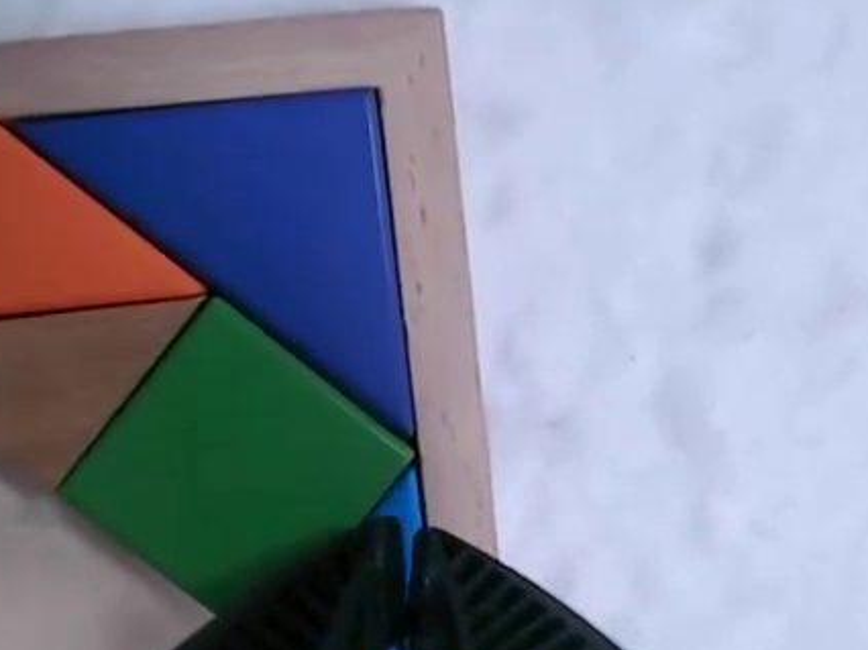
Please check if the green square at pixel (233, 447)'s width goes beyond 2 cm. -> Yes.
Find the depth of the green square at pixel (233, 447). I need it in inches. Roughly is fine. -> 5 in.
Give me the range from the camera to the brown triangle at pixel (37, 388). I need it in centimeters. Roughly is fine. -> 13 cm.
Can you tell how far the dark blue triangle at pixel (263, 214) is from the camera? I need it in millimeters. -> 128 mm.
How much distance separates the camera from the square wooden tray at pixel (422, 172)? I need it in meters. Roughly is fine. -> 0.13 m.
